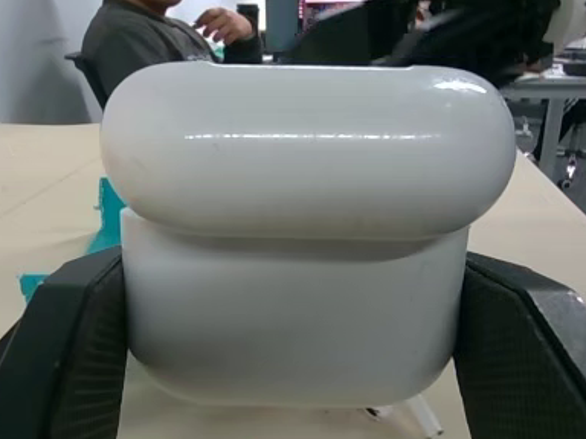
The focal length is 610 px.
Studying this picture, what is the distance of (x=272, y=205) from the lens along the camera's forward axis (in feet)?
0.25

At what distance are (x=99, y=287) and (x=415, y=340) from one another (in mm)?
45

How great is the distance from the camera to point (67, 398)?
2.47 inches

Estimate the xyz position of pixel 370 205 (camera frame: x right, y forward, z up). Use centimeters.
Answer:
(0.9, 7.7, 0.2)

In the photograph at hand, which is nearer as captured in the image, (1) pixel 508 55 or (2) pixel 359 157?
(2) pixel 359 157

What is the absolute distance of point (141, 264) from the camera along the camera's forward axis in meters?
0.08

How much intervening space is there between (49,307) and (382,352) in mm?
46

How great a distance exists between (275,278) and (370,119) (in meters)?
0.03

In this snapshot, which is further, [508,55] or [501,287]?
[508,55]

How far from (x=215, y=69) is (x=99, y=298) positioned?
35mm

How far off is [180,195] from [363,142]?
0.02 m

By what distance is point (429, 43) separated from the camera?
0.724 ft

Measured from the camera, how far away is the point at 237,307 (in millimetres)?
84

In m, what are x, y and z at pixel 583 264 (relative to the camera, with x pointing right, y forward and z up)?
(0.188, 0.406, -0.030)

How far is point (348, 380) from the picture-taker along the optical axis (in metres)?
0.09

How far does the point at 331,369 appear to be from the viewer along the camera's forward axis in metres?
0.09

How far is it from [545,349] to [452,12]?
19.1 centimetres

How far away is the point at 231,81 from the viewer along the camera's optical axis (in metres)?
0.08

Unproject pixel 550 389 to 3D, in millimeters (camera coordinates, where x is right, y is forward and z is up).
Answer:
(28, 68, -19)

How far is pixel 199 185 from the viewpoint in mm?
75
